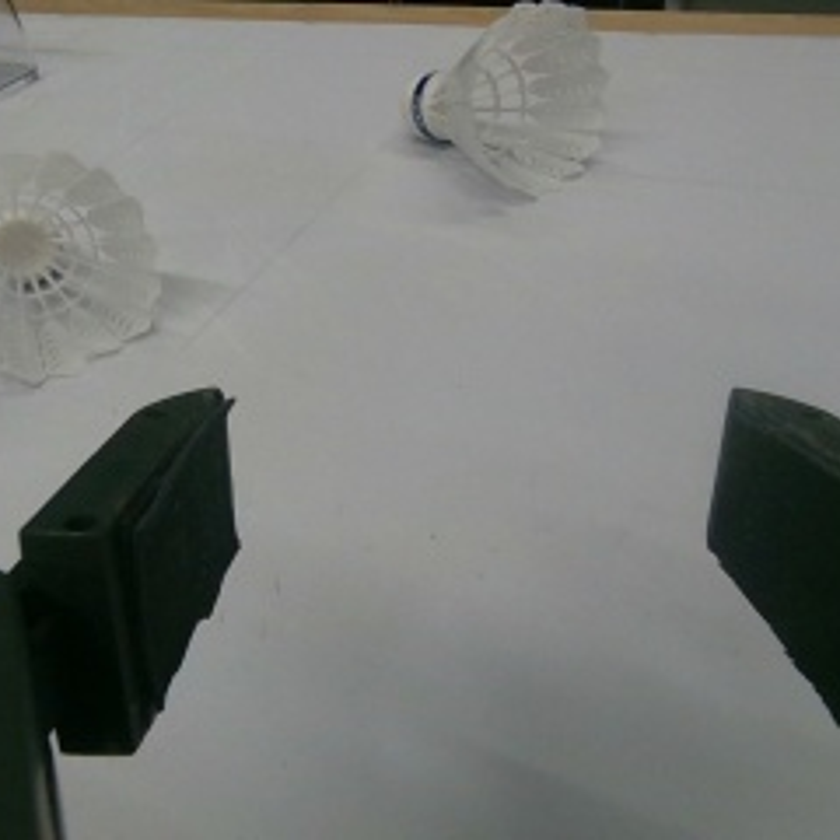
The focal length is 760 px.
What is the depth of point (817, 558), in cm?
7.9
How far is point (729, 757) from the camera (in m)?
0.13
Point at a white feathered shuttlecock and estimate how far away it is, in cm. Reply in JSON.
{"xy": [512, 103], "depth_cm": 27.8}
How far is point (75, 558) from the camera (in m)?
0.07
